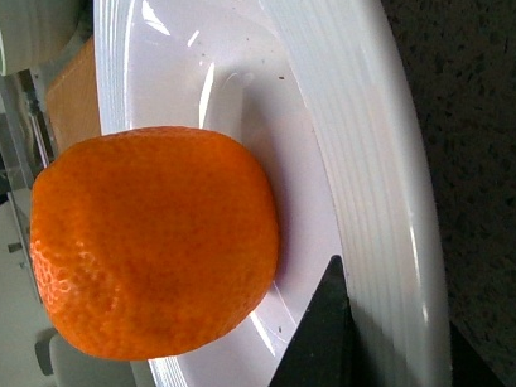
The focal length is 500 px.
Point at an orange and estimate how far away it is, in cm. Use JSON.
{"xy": [155, 219], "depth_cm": 12.3}
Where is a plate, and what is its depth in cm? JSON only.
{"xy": [242, 28], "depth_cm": 14.4}
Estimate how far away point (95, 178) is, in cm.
12.5
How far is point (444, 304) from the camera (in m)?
0.061
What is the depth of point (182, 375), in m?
0.193
